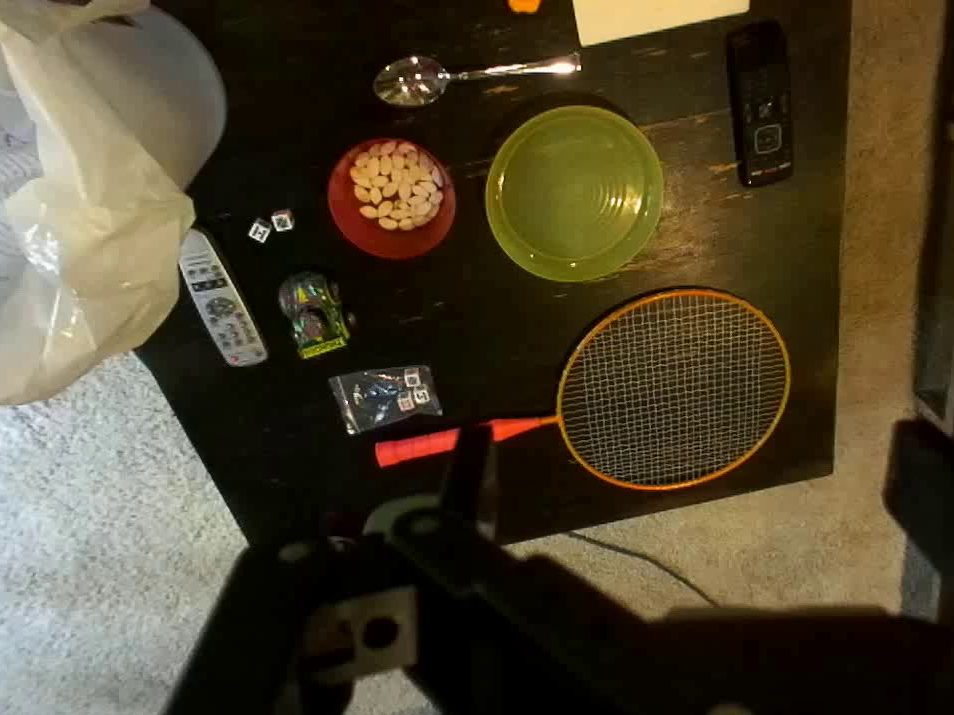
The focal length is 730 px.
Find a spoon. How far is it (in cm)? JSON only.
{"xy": [411, 83], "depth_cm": 68.1}
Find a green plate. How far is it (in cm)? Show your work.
Position in the image: (575, 173)
Edges: (486, 194), (662, 194)
Span in the image = 662 - 486 = 176 px
Physical span ≈ 18.5 cm
Depth = focal length × physical span / span in the image = 730 × 18.5 / 176 = 76.7 cm
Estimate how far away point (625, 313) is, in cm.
85.1
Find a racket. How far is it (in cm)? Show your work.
Position in the image: (673, 393)
Edges: (586, 468), (760, 312)
Span in the image = √((760 - 586)² + (468 - 312)²) = 234 px
Physical span ≈ 29.8 cm
Depth = focal length × physical span / span in the image = 730 × 29.8 / 234 = 93.0 cm
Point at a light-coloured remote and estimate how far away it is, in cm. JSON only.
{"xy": [219, 303], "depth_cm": 78.8}
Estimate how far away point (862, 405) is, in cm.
146.8
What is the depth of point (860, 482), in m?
1.573
